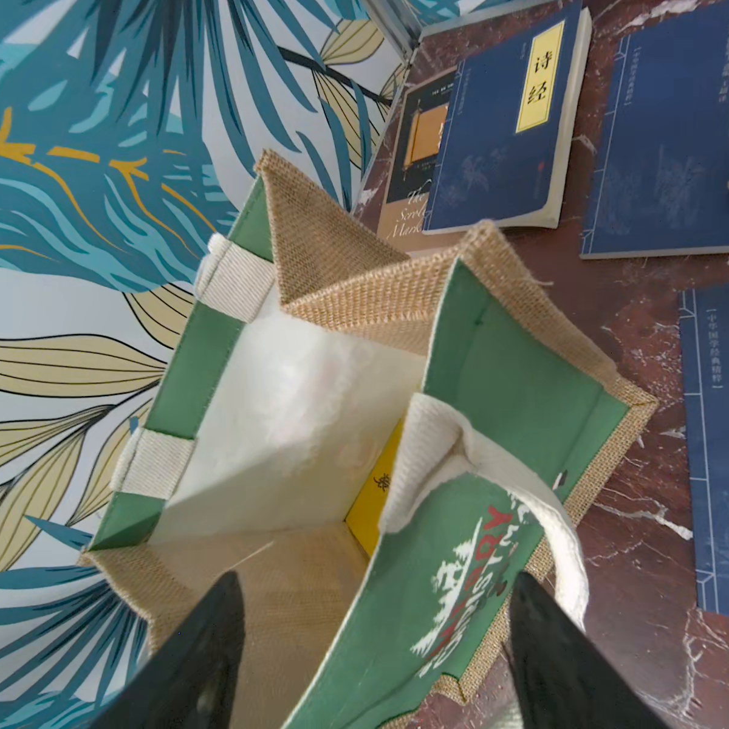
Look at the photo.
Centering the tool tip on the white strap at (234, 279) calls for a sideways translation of 0.080 m left.
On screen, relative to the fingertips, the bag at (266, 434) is higher.
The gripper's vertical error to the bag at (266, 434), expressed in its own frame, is 0.085 m down.
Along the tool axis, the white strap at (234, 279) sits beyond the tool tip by 0.163 m.
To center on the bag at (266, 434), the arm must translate left.
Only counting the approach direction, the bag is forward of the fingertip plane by 0.173 m.
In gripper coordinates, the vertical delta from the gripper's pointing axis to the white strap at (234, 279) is 0.022 m up.
